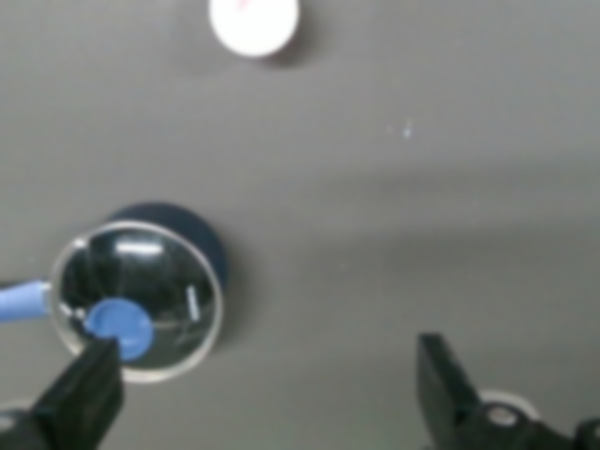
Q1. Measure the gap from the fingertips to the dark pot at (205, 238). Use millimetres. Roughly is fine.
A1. 385

